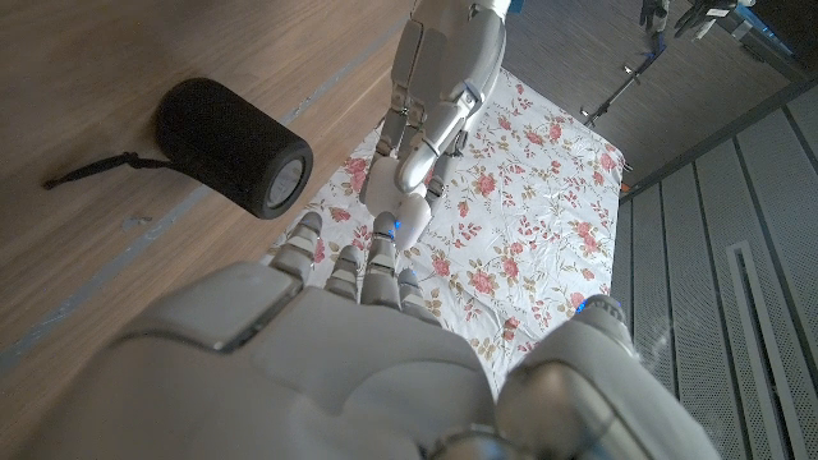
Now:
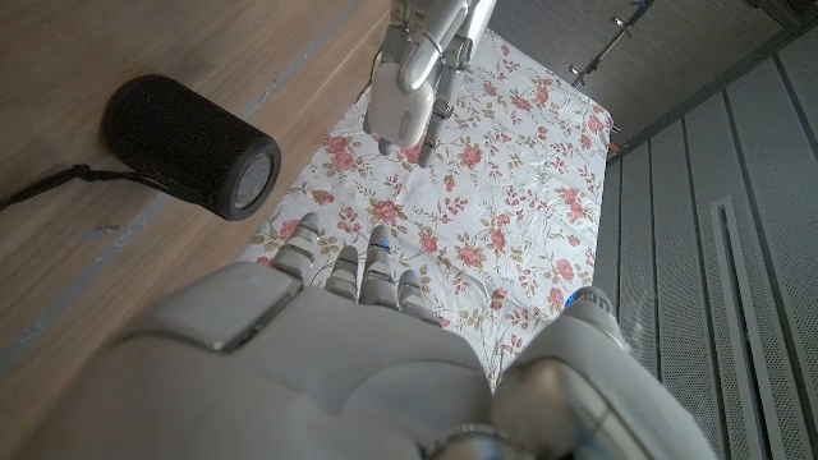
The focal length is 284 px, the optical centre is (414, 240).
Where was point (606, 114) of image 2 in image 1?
[618, 153]
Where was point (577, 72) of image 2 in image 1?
[587, 114]
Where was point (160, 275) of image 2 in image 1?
[180, 274]
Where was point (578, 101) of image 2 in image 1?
[590, 139]
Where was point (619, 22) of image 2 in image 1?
[628, 70]
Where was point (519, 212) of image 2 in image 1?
[532, 242]
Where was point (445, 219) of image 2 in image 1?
[458, 243]
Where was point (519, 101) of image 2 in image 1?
[532, 136]
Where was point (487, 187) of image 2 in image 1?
[501, 215]
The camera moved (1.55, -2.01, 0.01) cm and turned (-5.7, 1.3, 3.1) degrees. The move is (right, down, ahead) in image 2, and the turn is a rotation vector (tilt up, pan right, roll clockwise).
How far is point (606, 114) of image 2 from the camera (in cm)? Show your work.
Match in image 1: (618, 153)
Lens distortion: small, but non-square pixels can throw off triangulation
Depth ≈ 111.7 cm
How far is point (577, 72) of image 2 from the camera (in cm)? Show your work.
Match in image 1: (587, 114)
Lens distortion: small, but non-square pixels can throw off triangulation
Depth ≈ 174.4 cm
